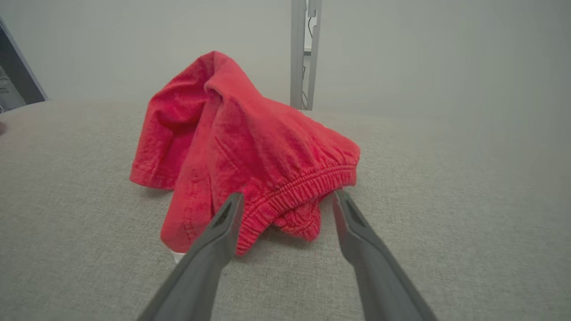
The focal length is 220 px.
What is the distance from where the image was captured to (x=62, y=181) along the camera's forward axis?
0.211 meters

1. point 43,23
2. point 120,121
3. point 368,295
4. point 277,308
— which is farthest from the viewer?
point 43,23

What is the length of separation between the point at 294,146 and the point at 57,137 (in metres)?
0.357

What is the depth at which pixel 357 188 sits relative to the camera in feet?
0.656

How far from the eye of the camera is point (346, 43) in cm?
56.0

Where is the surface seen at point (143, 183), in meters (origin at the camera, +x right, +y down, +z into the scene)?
(-0.117, 0.020, 0.180)

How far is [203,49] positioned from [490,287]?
724 mm

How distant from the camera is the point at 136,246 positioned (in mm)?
155

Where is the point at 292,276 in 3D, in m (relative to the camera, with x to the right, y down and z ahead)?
(0.006, 0.075, 0.141)

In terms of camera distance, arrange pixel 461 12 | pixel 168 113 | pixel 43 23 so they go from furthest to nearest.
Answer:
pixel 43 23 → pixel 461 12 → pixel 168 113

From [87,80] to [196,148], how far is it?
2.925 feet

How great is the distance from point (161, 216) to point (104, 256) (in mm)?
44

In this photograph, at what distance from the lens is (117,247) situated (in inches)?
6.09

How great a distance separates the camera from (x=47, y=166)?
232 mm

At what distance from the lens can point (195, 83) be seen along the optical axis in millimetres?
190

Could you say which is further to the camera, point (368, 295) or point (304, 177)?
point (304, 177)

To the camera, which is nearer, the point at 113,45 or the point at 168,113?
the point at 168,113

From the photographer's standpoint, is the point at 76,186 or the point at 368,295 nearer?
the point at 368,295

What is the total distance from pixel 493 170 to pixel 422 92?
0.443 meters

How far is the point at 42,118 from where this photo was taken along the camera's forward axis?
0.351 m

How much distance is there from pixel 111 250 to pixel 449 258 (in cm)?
23.8

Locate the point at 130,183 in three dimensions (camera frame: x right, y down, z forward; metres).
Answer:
(-0.145, 0.023, 0.205)

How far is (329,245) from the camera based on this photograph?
0.512 feet
